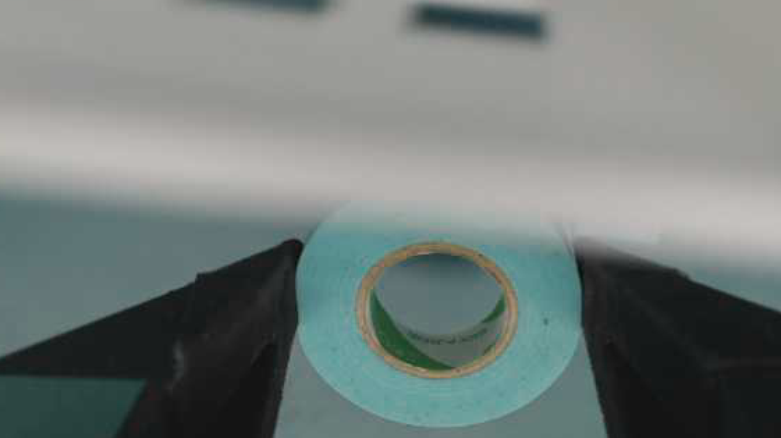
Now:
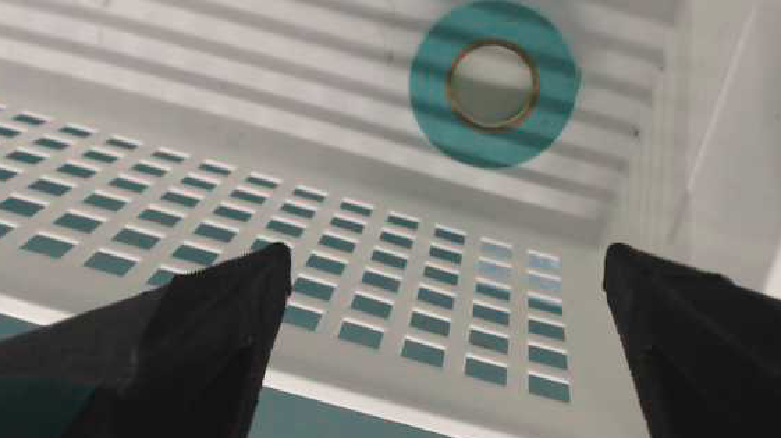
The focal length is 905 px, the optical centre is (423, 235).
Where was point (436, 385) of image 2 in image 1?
[56, 21]
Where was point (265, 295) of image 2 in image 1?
on the gripper
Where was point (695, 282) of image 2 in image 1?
on the gripper
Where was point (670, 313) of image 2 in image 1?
on the gripper
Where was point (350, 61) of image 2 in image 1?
out of view
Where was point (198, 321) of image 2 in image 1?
on the gripper
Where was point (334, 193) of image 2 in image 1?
out of view
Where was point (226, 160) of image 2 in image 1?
out of view
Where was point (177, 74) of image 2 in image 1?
out of view
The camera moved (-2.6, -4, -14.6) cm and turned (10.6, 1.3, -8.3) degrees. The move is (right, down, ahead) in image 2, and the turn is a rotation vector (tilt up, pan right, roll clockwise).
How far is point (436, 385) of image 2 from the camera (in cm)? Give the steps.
Match in image 1: (56, 21)
Lens distortion: small
Without the rotation = (56, 21) rotated by (-10.6, -1.3, 8.3) degrees = (66, 140)
Disparity in x = 66 - 436 = -370 px
Pixels from centre = 66 - 423 = -357 px
Depth = (focal length · move right - pixels from centre · move ahead) / disparity = (905 · (-2.6) - (-357) · (-14.6)) / (-370) = (-2353 - 5212.2) / (-370) = -7565.2 / (-370) = 20.4 cm
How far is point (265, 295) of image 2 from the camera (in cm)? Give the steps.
Match in image 1: it moves with the camera, so can't triangulate
Estimated depth ≈ 14.4 cm
